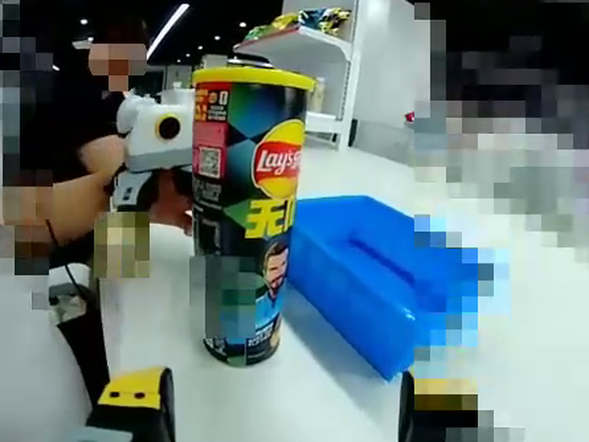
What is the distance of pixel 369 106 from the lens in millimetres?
2592

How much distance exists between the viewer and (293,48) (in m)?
1.177

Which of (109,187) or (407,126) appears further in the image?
(407,126)

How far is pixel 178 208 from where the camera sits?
292mm

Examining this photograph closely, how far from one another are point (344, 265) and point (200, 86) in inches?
6.58

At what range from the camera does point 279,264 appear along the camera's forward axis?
0.170 meters

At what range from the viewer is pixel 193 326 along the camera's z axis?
0.757ft

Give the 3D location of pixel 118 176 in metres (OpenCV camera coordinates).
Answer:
(-0.175, -0.047, 0.238)

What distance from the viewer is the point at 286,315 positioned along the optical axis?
26.2cm

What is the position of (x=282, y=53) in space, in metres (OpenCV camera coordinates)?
(-0.061, -0.894, 1.297)

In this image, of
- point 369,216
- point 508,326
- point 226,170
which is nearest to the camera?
point 226,170

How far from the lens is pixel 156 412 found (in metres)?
0.064

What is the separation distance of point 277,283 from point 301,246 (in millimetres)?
101

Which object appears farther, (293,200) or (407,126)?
(407,126)

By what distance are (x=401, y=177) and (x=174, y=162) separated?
2.860ft

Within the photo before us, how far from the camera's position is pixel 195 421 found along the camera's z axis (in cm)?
14.6

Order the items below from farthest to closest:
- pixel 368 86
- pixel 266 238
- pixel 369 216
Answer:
1. pixel 368 86
2. pixel 369 216
3. pixel 266 238

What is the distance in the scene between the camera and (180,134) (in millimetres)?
246

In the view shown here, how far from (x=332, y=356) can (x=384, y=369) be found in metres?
0.047

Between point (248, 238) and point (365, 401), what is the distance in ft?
0.505

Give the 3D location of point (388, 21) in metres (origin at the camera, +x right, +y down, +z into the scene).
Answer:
(0.986, -2.132, 2.290)

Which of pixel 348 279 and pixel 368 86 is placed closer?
pixel 348 279

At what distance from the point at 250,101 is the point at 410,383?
5.36 inches
